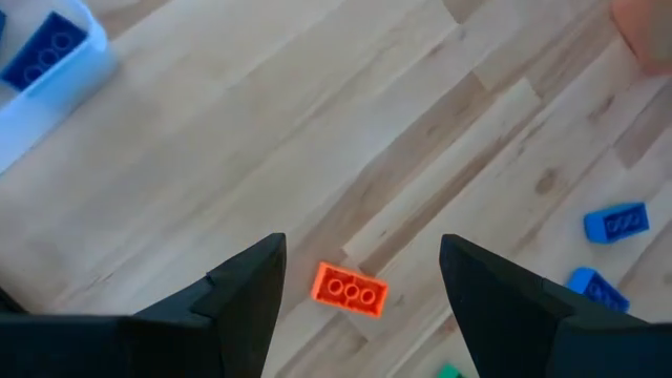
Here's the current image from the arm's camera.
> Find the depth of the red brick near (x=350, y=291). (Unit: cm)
About 31.6 cm from the camera.
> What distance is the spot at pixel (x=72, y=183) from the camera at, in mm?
That's 282 mm.
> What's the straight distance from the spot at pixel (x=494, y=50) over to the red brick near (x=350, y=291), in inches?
roughly 11.9 in
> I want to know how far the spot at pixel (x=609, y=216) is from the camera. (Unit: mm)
Approximately 381 mm.
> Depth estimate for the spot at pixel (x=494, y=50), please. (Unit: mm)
I'd say 373 mm.
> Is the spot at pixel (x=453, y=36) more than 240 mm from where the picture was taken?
yes
